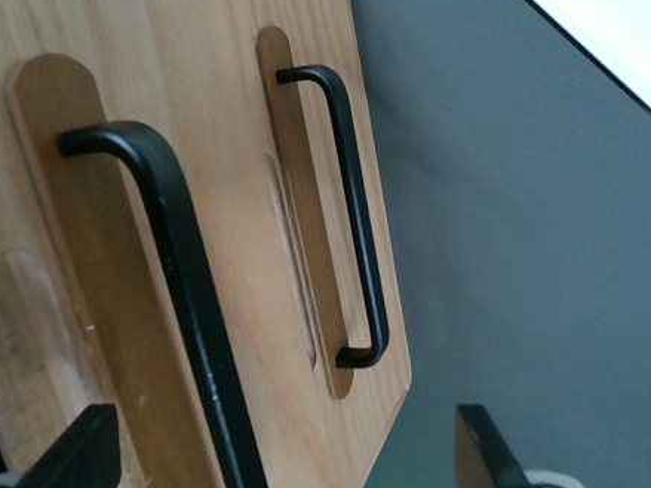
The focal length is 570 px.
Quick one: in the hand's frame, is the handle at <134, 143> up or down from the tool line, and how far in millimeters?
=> up by 73
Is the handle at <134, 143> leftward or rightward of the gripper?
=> left
